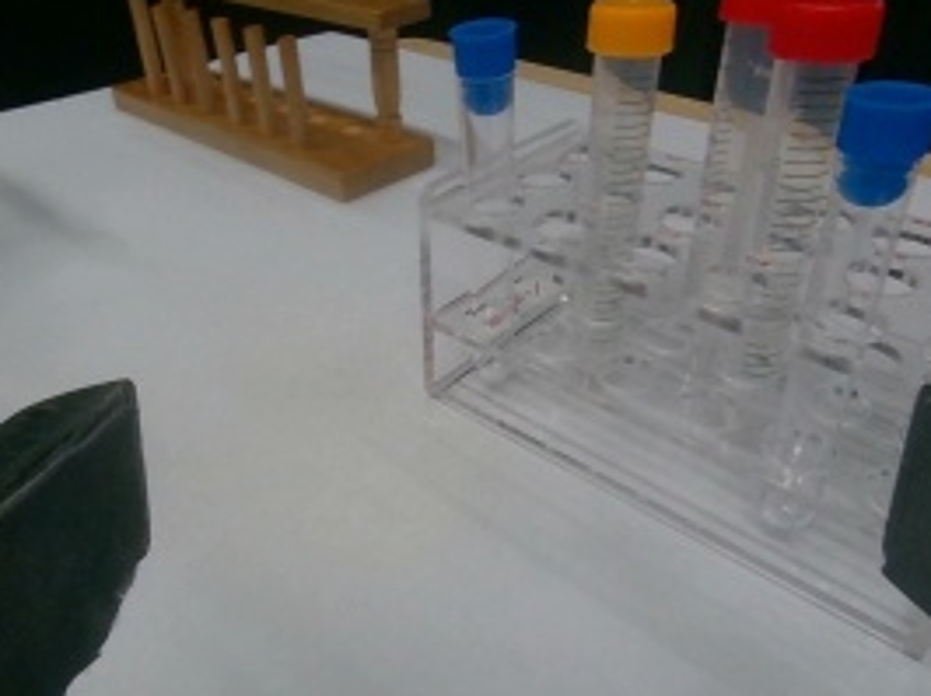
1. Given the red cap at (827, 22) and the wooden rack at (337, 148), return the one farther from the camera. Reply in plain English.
In terms of distance to the camera, between the red cap at (827, 22) and the wooden rack at (337, 148) the larger belongs to the wooden rack.
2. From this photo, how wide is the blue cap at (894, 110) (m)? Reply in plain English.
The span of the blue cap at (894, 110) from edge to edge is 0.015 m.
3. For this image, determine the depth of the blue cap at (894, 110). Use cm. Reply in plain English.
The camera sees the blue cap at (894, 110) at a depth of 13.2 cm.
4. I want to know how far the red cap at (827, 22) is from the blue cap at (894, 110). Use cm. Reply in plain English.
The vector from the red cap at (827, 22) to the blue cap at (894, 110) has a length of 3.0 cm.
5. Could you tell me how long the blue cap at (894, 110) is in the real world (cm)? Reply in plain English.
The longest visible dimension of the blue cap at (894, 110) is 2.3 cm.
